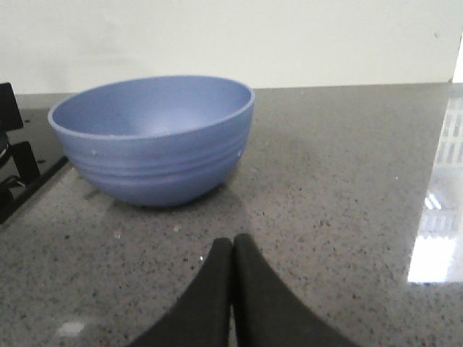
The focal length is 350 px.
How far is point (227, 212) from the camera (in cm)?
26.0
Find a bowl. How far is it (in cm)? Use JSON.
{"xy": [155, 141], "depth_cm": 20.1}
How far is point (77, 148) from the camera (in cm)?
21.6
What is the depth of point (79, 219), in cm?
26.1
